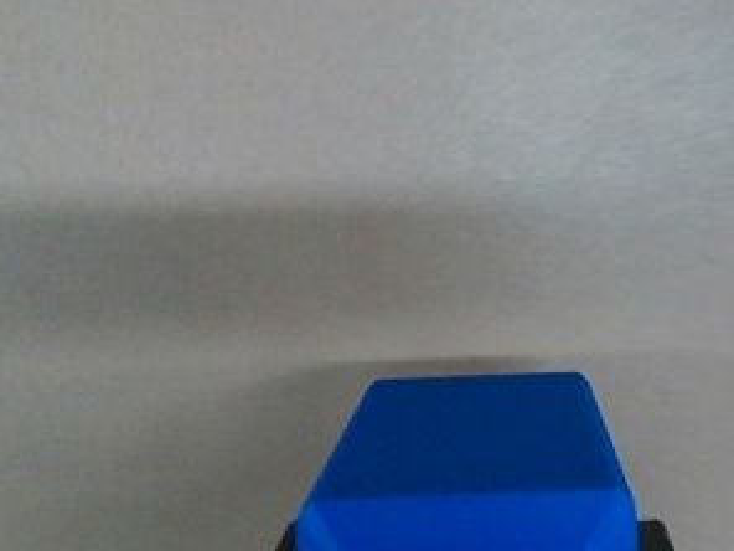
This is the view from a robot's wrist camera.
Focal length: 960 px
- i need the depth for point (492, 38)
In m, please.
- Looks like 0.23 m.
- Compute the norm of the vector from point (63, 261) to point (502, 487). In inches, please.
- Approximately 6 in.
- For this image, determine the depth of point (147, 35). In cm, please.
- It's 23 cm away.
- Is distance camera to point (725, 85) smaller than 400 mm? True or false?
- True.
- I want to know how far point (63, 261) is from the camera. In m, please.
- It's 0.24 m away.
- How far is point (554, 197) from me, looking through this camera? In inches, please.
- Depth: 9 in.
